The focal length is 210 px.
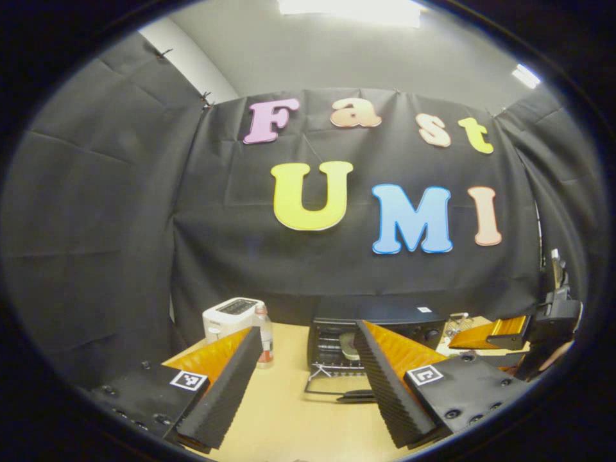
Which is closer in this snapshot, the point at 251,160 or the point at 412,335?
the point at 412,335

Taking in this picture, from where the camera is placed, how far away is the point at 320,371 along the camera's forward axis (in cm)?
45.3

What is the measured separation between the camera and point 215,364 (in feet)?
0.262

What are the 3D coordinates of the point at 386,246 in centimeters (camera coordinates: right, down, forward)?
(31.8, 6.8, 78.5)

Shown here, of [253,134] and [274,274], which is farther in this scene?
[253,134]

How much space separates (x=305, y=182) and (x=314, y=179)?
0.142 ft

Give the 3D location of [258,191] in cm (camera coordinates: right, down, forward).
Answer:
(-22.9, -20.8, 91.3)

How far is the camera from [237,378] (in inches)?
3.05

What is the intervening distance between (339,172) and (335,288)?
555 mm

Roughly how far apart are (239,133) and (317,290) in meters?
1.037

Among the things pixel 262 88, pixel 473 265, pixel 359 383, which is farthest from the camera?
pixel 262 88

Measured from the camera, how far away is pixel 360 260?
0.797 m

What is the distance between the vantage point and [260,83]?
2.096 m

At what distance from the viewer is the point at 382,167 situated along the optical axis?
0.839 m

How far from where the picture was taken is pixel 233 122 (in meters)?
1.028

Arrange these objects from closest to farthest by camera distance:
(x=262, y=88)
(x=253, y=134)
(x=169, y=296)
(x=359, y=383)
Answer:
(x=359, y=383)
(x=169, y=296)
(x=253, y=134)
(x=262, y=88)

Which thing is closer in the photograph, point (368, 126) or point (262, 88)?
point (368, 126)

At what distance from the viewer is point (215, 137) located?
3.365 ft

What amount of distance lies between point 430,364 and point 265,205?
0.886 metres

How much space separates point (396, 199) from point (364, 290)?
1.472ft

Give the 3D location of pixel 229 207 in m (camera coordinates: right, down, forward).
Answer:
(-0.373, -0.128, 0.920)

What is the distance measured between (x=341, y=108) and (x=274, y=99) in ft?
1.450

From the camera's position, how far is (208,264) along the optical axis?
0.903 metres
